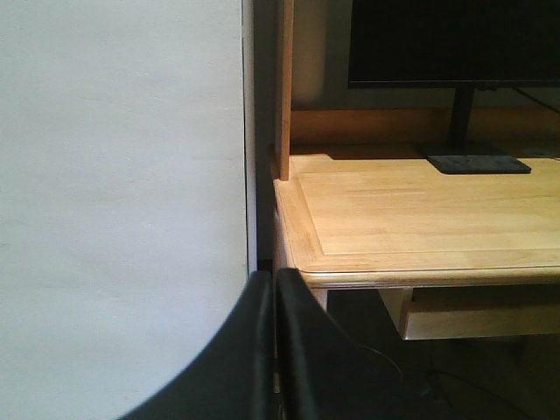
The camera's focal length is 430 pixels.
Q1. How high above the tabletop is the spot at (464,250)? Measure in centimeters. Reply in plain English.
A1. Its height is 0.0 cm.

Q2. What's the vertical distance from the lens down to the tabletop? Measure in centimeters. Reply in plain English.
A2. The camera is at 29.8 cm.

